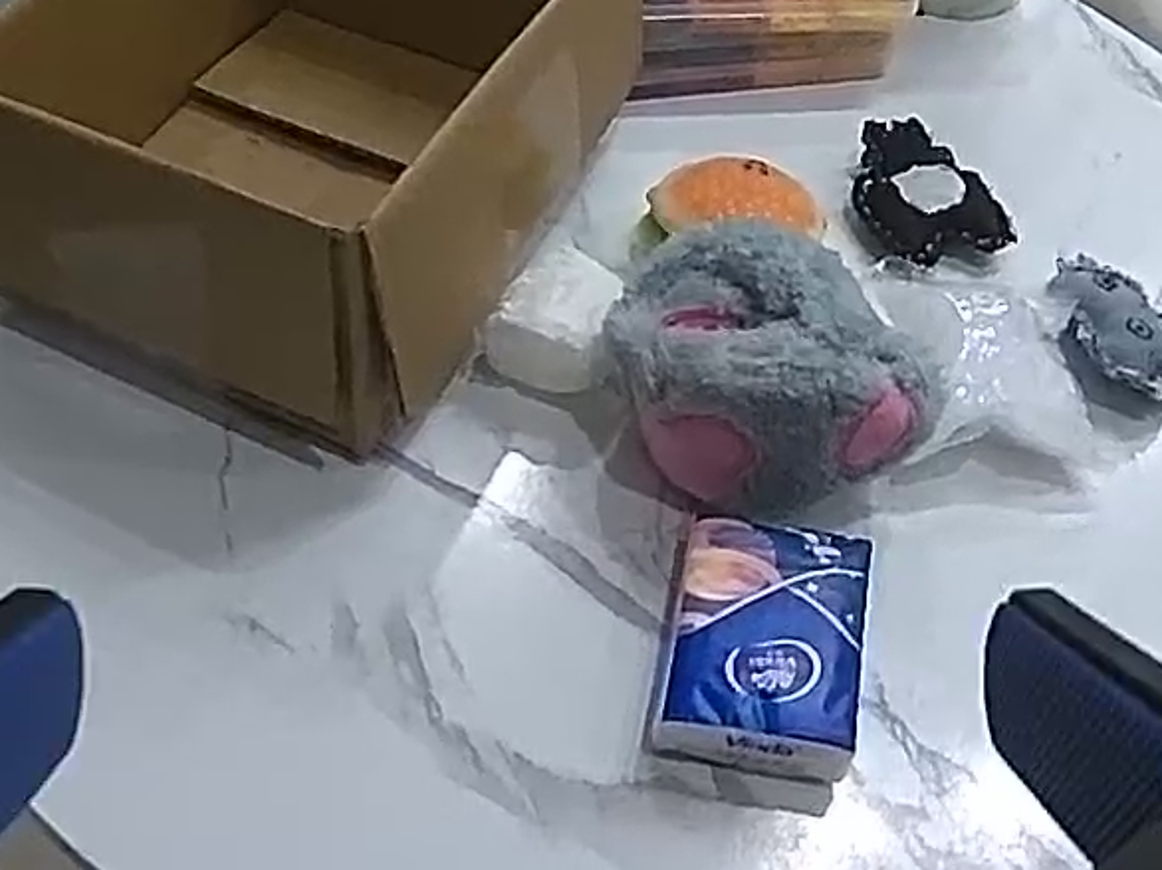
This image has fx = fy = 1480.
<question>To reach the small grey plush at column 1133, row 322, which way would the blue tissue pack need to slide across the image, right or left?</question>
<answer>Right</answer>
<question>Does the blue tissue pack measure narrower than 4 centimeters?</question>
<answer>No</answer>
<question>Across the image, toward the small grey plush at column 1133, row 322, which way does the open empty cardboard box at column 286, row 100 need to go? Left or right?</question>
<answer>Right</answer>
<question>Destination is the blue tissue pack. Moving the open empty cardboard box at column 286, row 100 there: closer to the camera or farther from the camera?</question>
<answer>Closer</answer>
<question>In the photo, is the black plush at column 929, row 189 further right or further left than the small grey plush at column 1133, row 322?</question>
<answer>Left</answer>
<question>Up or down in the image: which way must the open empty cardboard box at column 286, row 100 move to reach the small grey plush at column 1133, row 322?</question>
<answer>Down</answer>
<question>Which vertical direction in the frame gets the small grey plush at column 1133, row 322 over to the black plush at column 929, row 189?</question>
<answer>Up</answer>
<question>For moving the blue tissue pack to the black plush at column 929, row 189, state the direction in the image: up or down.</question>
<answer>Up</answer>
